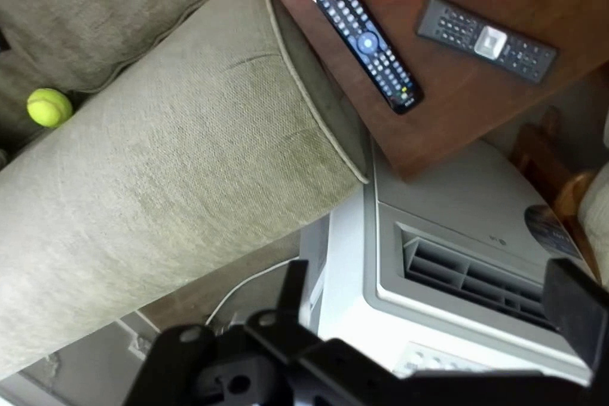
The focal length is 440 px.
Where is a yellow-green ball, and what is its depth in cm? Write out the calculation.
Pixel: (49, 108)
Opposite edges: (35, 121), (62, 94)
Size in pixels = √((62 - 35)² + (121 - 94)²) = 38 px
True size ≈ 6.5 cm
Distance = focal length · true size / size in pixels = 440 · 6.5 / 38 = 75.3 cm
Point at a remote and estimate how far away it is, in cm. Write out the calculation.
Pixel: (366, 48)
Opposite edges: (356, 59), (385, 38)
Size in pixels = √((385 - 356)² + (59 - 38)²) = 36 px
True size ≈ 4.5 cm
Distance = focal length · true size / size in pixels = 440 · 4.5 / 36 = 55.0 cm
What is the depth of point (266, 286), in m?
1.505
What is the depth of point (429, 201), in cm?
69.8
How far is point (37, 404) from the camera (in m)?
1.227
